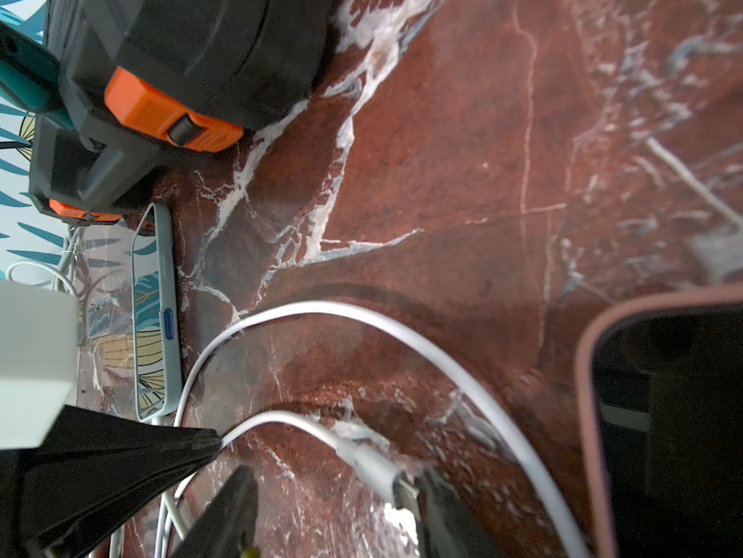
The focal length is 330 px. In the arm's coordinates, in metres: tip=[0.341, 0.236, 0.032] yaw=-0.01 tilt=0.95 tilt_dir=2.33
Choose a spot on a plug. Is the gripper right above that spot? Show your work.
Plug: at (372, 467)
Spot straight below the gripper: (370, 469)
Offset right in the picture ≈ 0.001 m
Offset up in the picture ≈ 0.001 m
Picture right, in the arm's axes = (cos(yaw), sin(yaw)) = (cos(-0.01), sin(-0.01)) = (1.000, -0.010)
Picture up, in the arm's axes = (-sin(yaw), cos(yaw)) = (0.010, 1.000)
Move = offset right · picture right + offset up · picture up = 0.001 · (1.000, -0.010) + 0.001 · (0.010, 1.000) = (0.001, 0.001) m
Goal = tip + move = (0.341, 0.236) + (0.001, 0.001) = (0.342, 0.237) m
Length of the move = √(0.001² + 0.001²) = 0.001 m
Lined up (within 0.02 m)? 0.001 < 0.02, so yes
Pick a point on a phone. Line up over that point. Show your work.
Phone: at (162, 308)
Spot straight below the gripper: (370, 469)
Offset right in the picture ≈ -0.175 m
Offset up in the picture ≈ 0.062 m
Picture right, in the arm's axes = (cos(yaw), sin(yaw)) = (cos(-0.01), sin(-0.01)) = (1.000, -0.010)
Picture up, in the arm's axes = (-sin(yaw), cos(yaw)) = (0.010, 1.000)
Move = offset right · picture right + offset up · picture up = -0.175 · (1.000, -0.010) + 0.062 · (0.010, 1.000) = (-0.174, 0.064) m
Goal = tip + move = (0.341, 0.236) + (-0.174, 0.064) = (0.167, 0.300) m
Length of the move = √((-0.174)² + 0.064²) = 0.185 m
Lined up before moving (within 0.02 m)? 0.185 ≥ 0.02, so no
